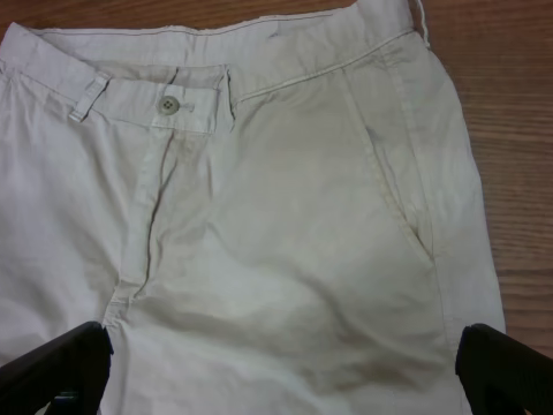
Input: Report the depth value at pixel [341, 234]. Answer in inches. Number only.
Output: 11.2
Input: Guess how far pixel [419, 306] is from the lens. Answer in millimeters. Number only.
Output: 264
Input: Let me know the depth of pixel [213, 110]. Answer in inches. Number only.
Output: 13.0
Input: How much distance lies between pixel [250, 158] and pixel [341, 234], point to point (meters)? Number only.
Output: 0.100
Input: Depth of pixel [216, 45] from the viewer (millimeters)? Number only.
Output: 348
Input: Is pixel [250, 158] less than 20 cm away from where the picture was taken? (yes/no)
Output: no
